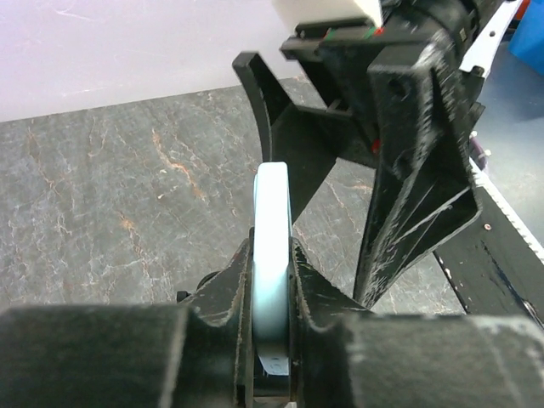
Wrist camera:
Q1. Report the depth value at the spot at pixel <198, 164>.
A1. I'd say 497 millimeters.

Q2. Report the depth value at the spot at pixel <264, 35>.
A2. I'd say 589 millimeters.

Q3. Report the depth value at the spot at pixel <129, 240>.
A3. I'd say 422 millimeters.

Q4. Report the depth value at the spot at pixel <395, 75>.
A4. I'd say 111 millimeters.

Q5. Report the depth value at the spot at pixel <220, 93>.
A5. I'd say 600 millimeters.

